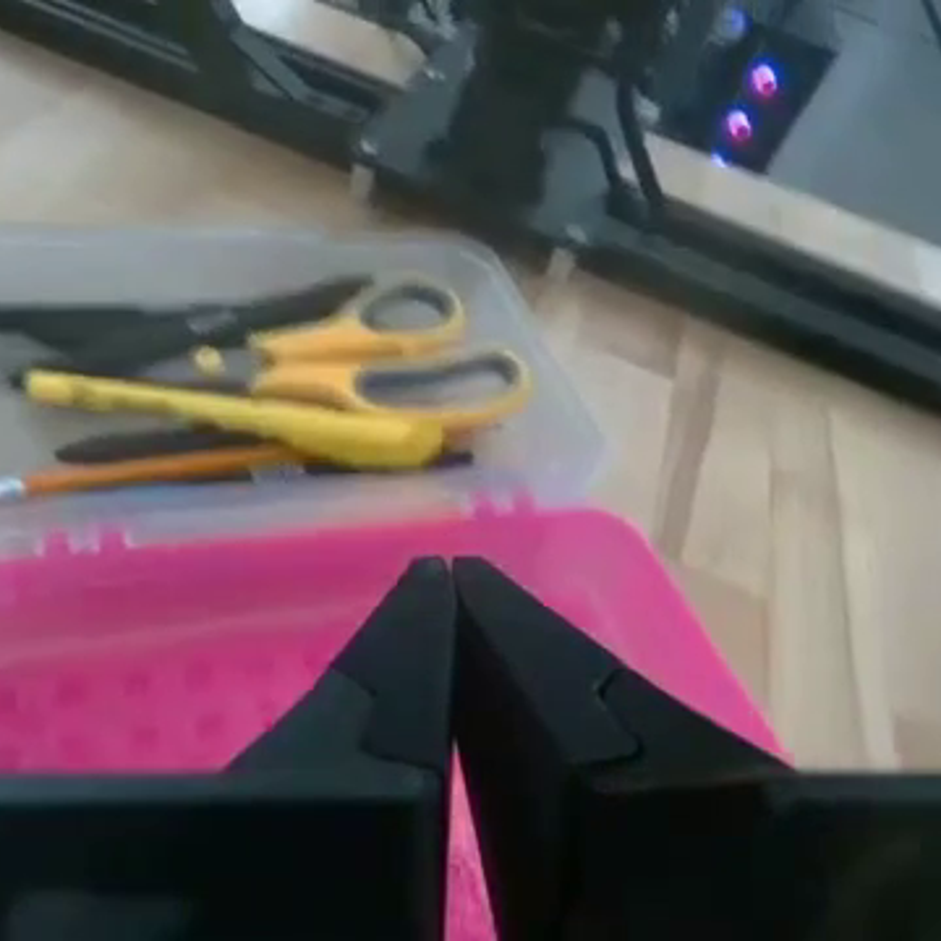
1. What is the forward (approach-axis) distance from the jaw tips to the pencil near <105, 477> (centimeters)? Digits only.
16.1
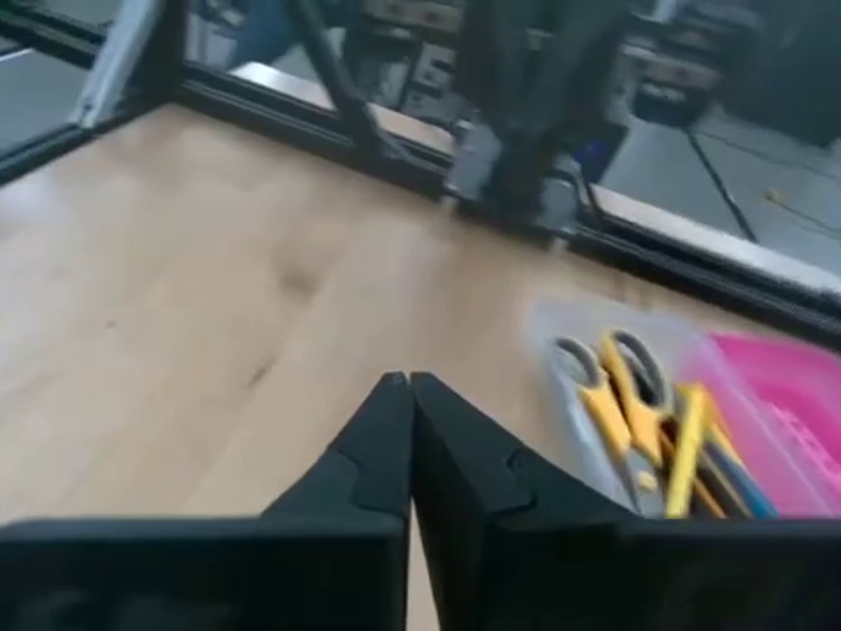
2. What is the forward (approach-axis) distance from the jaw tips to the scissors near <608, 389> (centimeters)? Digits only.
21.4
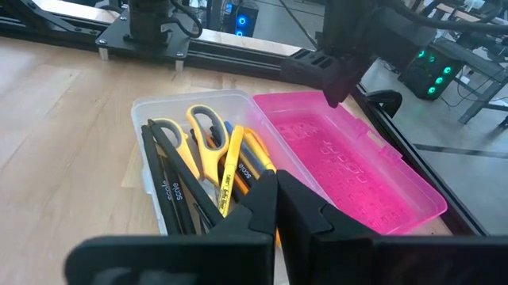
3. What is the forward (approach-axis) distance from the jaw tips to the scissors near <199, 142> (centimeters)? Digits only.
14.0
